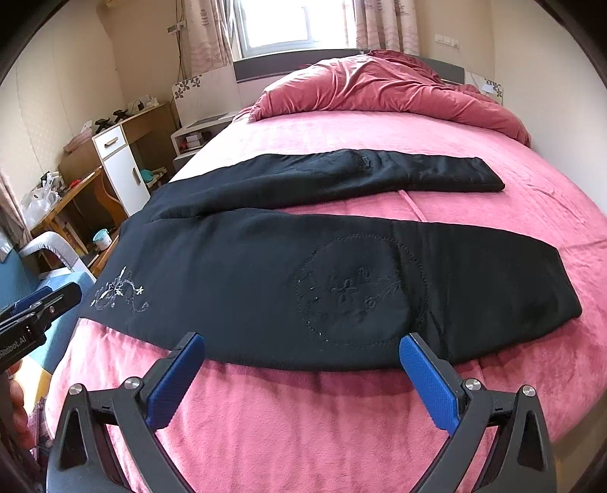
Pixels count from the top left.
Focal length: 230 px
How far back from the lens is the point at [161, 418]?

60 mm

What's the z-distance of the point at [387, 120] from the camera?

727 mm

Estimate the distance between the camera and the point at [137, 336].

201 mm

